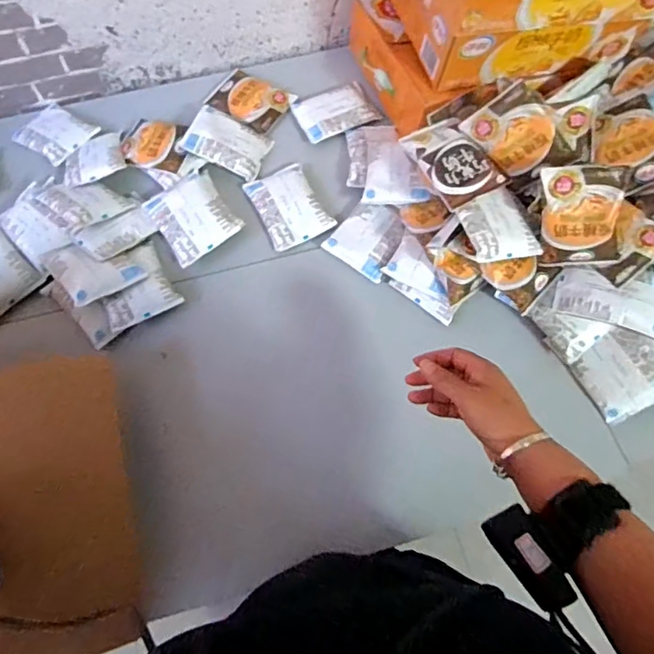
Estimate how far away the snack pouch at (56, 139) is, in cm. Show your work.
Opposite edges: (12, 138), (101, 127)
True span ≈ 15.0 cm
Span in the image = √((101 - 12)² + (138 - 127)²) = 90 px
Focal length ≈ 520 px
Depth = focal length · true span / span in the image = 520 · 15.0 / 90 = 86.7 cm
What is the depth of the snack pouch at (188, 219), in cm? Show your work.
Opposite edges: (172, 186), (215, 249)
True span ≈ 11.3 cm
Span in the image = √((215 - 172)² + (249 - 186)²) = 76 px
Depth = focal length · true span / span in the image = 520 · 11.3 / 76 = 77.3 cm
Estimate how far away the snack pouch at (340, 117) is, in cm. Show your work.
Opposite edges: (298, 124), (367, 98)
True span ≈ 12.6 cm
Span in the image = √((367 - 298)² + (124 - 98)²) = 74 px
Depth = focal length · true span / span in the image = 520 · 12.6 / 74 = 88.5 cm
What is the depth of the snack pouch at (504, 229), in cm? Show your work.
Opposite edges: (500, 186), (531, 257)
True span ≈ 10.2 cm
Span in the image = √((531 - 500)² + (257 - 186)²) = 77 px
Depth = focal length · true span / span in the image = 520 · 10.2 / 77 = 68.9 cm
